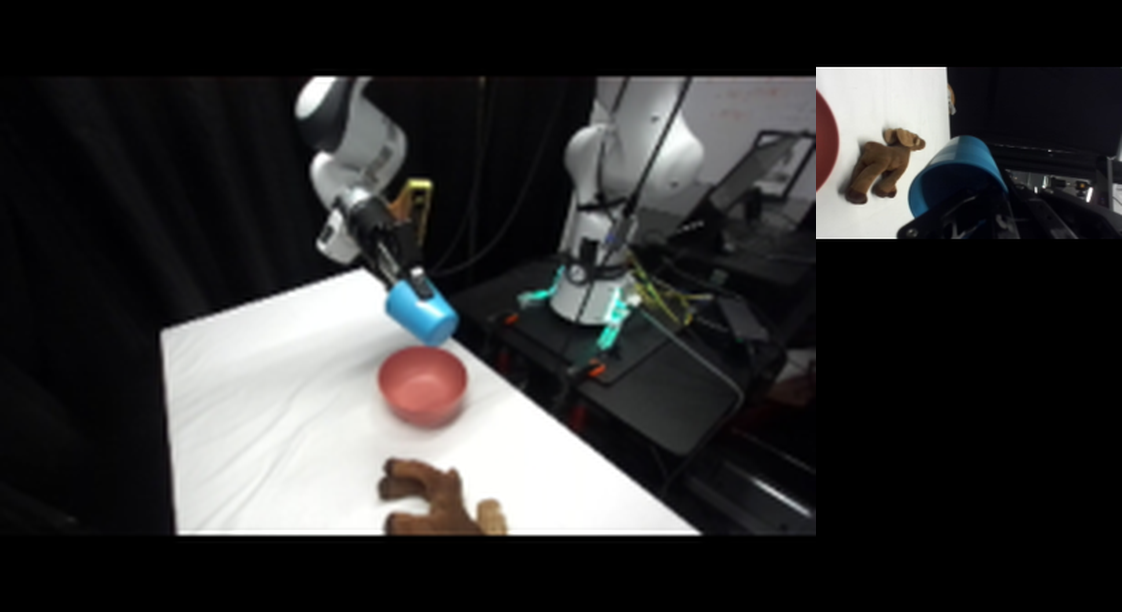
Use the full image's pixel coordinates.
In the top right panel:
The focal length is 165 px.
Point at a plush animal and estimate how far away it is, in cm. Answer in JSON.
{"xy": [885, 164], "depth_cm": 34.2}
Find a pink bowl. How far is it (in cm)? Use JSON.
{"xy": [823, 152], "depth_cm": 21.9}
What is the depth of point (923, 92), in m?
0.529
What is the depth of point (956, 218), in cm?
10.1
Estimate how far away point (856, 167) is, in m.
0.324
